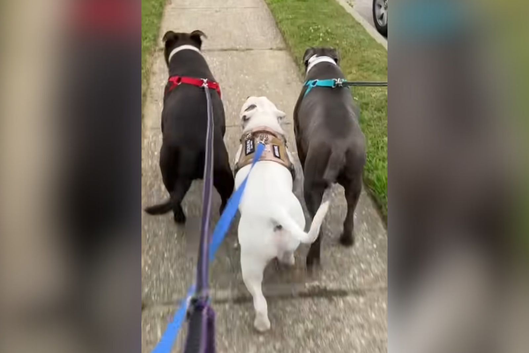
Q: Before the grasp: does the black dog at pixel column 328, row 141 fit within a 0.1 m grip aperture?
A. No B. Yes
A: A
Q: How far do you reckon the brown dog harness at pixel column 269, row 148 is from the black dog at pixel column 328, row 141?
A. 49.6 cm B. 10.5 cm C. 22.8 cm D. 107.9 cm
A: C
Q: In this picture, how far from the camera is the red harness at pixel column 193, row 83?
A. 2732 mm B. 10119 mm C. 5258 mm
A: A
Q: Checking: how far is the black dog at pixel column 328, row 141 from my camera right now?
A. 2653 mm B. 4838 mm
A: A
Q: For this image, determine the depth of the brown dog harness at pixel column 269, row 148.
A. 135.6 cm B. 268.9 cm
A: B
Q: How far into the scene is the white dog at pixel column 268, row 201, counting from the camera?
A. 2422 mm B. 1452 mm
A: A
